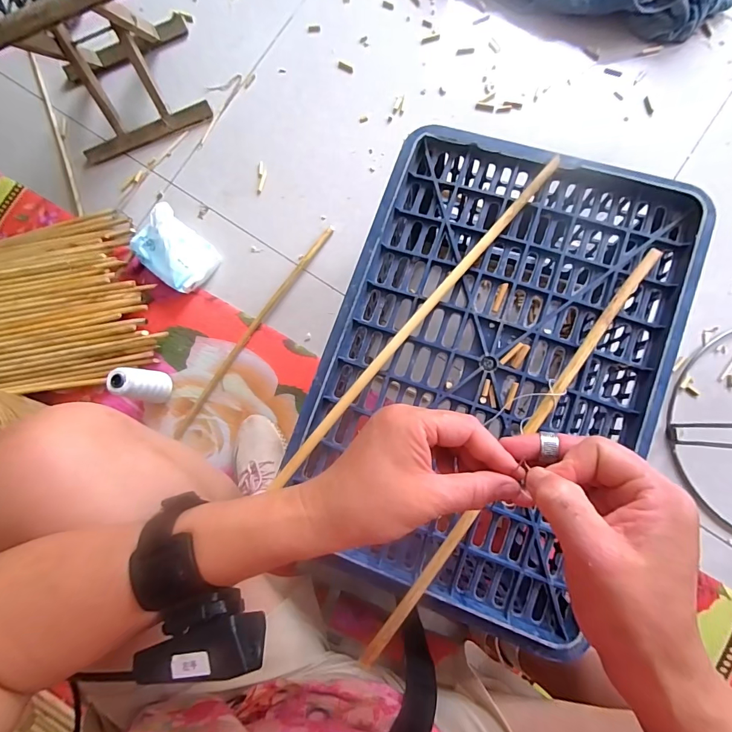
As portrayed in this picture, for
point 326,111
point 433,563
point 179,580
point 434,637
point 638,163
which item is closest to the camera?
point 179,580

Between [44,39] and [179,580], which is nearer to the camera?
[179,580]

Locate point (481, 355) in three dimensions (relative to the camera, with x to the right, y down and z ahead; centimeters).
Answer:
(11.7, -1.1, 40.0)

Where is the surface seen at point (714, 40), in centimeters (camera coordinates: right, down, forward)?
(62.4, -58.3, 70.4)

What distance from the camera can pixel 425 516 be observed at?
0.22 m

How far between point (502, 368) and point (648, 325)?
6.16 inches

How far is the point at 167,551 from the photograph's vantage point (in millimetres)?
220

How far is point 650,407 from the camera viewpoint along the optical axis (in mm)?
374

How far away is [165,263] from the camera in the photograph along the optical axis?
70.8 cm

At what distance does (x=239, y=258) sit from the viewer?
75.0cm

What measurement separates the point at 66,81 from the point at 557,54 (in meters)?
1.02

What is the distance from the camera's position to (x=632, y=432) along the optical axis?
37.8cm

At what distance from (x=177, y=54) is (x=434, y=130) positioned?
2.386 ft

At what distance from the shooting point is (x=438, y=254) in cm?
42.8

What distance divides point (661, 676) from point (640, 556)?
1.98 inches

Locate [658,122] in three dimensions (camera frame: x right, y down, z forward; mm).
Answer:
(516, -430, 696)

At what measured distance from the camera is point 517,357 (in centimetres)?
39.8

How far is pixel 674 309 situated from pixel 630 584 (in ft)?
1.05

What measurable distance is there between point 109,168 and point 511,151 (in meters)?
0.81

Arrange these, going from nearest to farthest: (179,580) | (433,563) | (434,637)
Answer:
(179,580) → (433,563) → (434,637)

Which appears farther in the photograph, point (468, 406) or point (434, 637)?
point (434, 637)

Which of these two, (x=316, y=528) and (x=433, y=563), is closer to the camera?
(x=316, y=528)

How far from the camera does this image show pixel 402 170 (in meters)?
0.44
